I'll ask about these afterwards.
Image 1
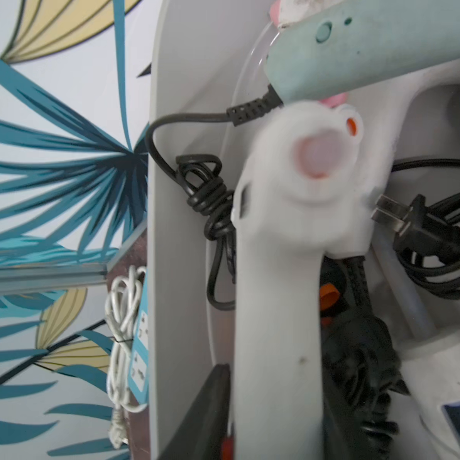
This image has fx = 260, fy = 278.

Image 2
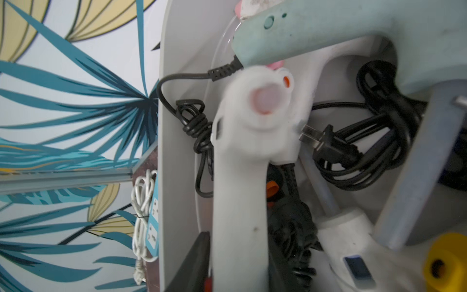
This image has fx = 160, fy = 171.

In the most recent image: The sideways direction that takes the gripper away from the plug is left.
